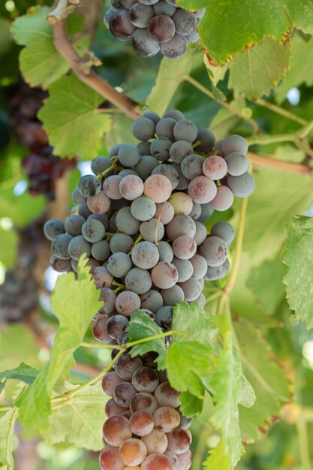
- the grape bunch at (x=151, y=263) depth: 508 mm.
- estimated width of the grape bunch at (x=151, y=263): 106 mm.
- true length of the individual grape at (x=144, y=43): 19 mm.
